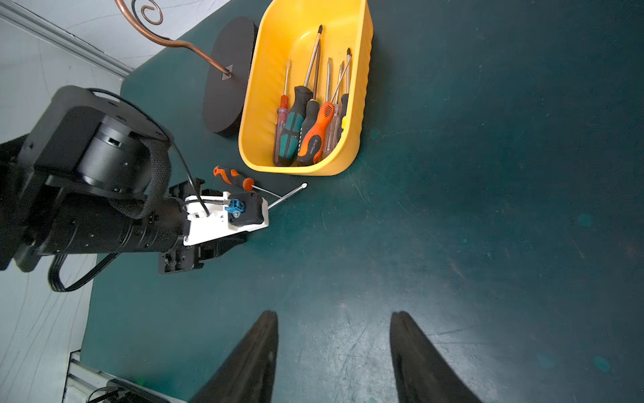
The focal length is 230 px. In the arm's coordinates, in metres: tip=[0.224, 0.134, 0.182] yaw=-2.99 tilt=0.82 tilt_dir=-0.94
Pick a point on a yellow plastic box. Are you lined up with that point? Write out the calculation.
Yellow plastic box: at (355, 104)
Going straight down, the gripper lands at: (397, 285)
Error right in the image ~ -0.026 m
Error up in the image ~ 0.190 m
Image right, in the arm's axes = (cos(yaw), sin(yaw)) = (cos(-2.99), sin(-2.99)) = (-0.989, -0.151)
Image up, in the arm's axes = (-sin(yaw), cos(yaw)) = (0.151, -0.989)
Move = error right * image right + error up * image up = -0.026 * (-0.989, -0.151) + 0.190 * (0.151, -0.989) = (0.054, -0.184) m
New position = tip + move = (0.224, 0.134) + (0.054, -0.184) = (0.278, -0.050) m
Length of the move = sqrt(0.054**2 + (-0.184)**2) = 0.192 m
Lined up (within 0.02 m)? 0.192 >= 0.02, so no
